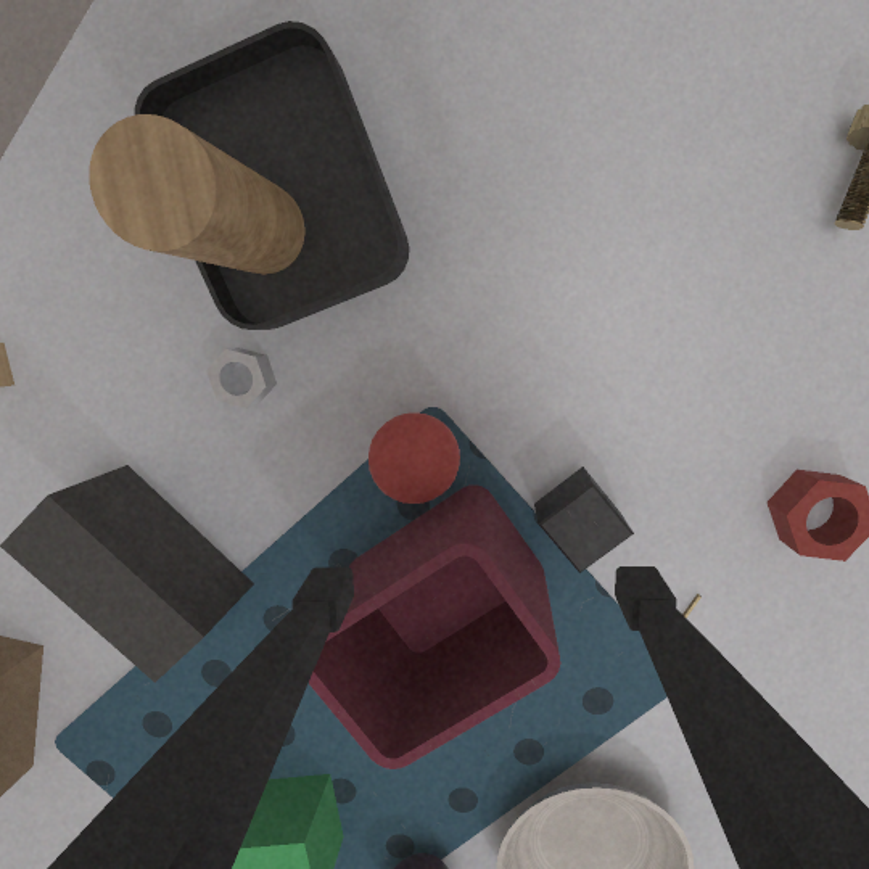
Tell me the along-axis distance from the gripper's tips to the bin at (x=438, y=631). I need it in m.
0.134 meters
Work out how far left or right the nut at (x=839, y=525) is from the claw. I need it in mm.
178 millimeters to the right
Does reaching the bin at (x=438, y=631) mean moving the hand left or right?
Left
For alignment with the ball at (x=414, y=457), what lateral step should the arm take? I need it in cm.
3.0 centimeters to the left
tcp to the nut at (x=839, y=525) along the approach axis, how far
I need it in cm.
12.8 centimeters
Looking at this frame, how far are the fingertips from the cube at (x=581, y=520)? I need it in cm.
12.1 centimeters
